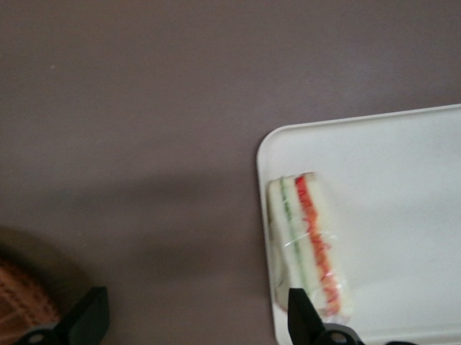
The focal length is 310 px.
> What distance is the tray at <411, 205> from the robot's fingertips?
The distance from the fingertips to the tray at <411, 205> is 28 cm.
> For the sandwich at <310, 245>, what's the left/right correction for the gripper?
Taken left-right from the claw, the sandwich at <310, 245> is located 9 cm to the right.
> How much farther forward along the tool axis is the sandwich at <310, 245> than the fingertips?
In the pointing direction, the distance still to close between the jaws and the sandwich at <310, 245> is 12 cm.
